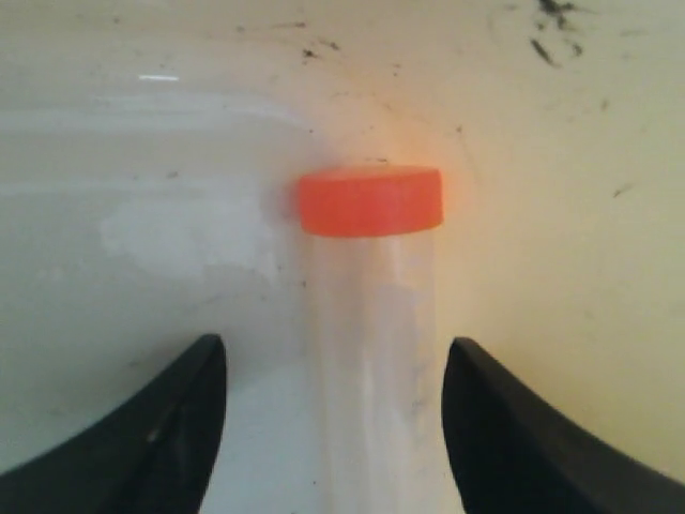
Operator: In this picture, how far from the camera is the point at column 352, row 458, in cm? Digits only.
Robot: 14.1
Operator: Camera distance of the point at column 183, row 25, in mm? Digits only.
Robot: 110
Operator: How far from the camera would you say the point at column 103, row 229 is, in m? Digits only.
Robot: 0.108
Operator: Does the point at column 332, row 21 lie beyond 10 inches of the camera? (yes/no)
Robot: no
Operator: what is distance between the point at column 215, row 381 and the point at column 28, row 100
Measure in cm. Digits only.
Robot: 6.5
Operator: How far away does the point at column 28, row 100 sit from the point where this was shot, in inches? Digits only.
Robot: 4.0
